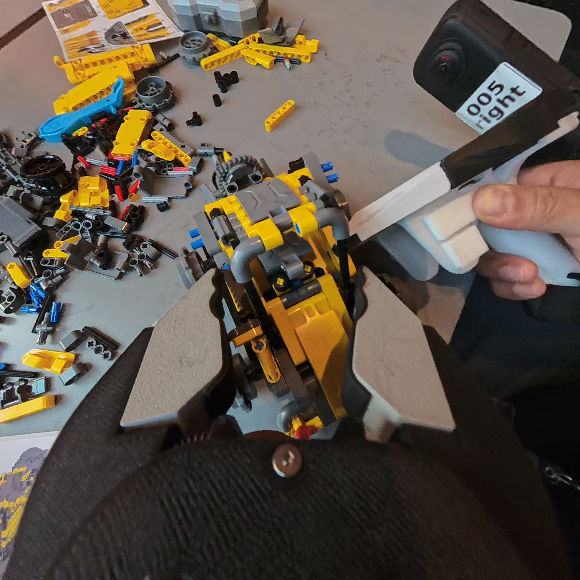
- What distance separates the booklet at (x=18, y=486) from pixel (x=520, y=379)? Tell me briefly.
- It comes to 39 cm.
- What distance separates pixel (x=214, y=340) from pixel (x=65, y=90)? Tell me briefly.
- It comes to 38 cm.
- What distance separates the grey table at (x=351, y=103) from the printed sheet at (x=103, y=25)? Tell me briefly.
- It comes to 33 cm.
